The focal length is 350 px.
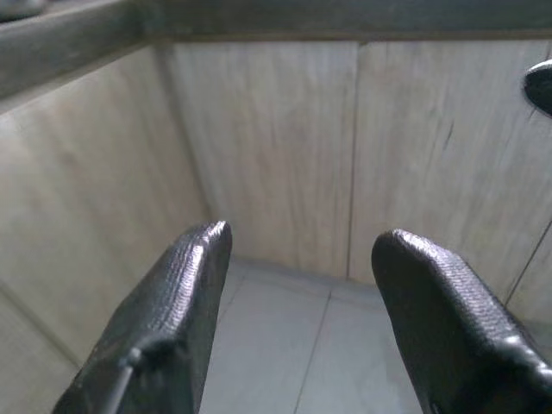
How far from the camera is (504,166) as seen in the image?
2.194 ft

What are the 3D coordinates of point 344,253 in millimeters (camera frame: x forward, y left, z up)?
(998, -185, -132)

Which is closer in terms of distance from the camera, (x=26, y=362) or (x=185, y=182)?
(x=26, y=362)

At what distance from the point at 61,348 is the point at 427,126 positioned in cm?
82.2

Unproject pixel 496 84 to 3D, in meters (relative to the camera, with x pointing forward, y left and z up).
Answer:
(0.584, -0.363, 0.206)

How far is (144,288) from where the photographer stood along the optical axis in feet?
0.22

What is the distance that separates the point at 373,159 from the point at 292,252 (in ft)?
1.42

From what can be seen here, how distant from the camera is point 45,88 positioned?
1.820ft

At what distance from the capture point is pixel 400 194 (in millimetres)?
799

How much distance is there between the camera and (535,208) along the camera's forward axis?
70.1 cm

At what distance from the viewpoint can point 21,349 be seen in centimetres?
59.5

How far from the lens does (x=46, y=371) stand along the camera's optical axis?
0.65 m

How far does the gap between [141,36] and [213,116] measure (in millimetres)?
225

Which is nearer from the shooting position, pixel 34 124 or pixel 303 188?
pixel 34 124

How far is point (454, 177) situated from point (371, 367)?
0.52m

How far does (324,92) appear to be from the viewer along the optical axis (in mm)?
704

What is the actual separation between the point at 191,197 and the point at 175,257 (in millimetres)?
929

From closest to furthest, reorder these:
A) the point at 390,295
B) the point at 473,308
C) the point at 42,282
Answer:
1. the point at 473,308
2. the point at 390,295
3. the point at 42,282

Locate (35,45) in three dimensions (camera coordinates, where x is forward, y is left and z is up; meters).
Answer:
(0.533, 0.373, 0.247)

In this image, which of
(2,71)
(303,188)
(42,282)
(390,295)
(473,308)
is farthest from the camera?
(303,188)

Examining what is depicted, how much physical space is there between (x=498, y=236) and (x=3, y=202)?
3.086 feet

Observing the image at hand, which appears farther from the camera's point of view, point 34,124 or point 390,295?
point 34,124

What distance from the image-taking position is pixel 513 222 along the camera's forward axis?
29.13 inches
